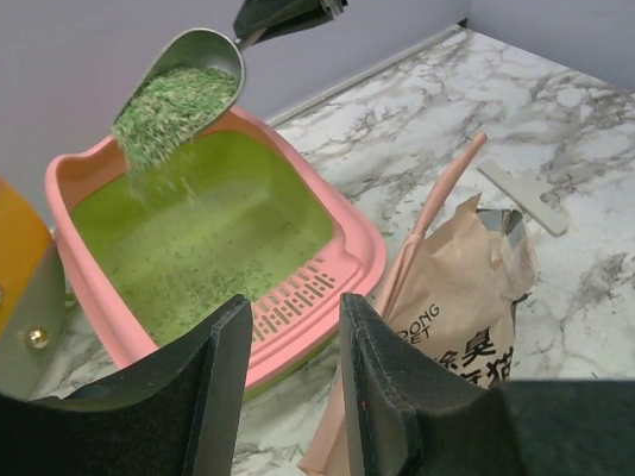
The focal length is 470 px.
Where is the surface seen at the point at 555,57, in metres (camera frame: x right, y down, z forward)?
(0.430, -0.325, 0.838)

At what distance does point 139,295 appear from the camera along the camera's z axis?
0.565 metres

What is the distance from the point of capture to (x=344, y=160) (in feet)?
2.279

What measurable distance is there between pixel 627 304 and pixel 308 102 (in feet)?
1.831

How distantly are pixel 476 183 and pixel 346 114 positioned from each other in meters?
0.253

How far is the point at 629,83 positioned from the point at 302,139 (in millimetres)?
537

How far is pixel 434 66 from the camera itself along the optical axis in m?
0.837

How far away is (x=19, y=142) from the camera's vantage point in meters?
0.584

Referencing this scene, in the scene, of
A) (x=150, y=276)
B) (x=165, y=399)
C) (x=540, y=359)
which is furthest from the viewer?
(x=150, y=276)

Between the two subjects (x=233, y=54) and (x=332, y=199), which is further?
(x=332, y=199)

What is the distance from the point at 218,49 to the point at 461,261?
308 mm

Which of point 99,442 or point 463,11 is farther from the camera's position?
point 463,11

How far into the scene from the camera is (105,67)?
59.6 centimetres

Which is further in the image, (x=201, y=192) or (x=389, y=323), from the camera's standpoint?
(x=201, y=192)

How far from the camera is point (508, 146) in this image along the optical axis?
670 millimetres

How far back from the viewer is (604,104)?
708mm

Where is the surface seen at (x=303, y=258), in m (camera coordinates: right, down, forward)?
(-0.017, 0.026, 0.573)

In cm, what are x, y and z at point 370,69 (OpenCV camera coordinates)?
(9.7, -30.7, 85.4)

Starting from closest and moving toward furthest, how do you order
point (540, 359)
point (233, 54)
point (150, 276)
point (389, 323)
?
1. point (389, 323)
2. point (233, 54)
3. point (540, 359)
4. point (150, 276)

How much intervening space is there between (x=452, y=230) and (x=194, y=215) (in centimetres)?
46.8

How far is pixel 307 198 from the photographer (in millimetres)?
584

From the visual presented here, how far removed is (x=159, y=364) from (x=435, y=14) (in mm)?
966

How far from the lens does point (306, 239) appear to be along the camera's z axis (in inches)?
23.27
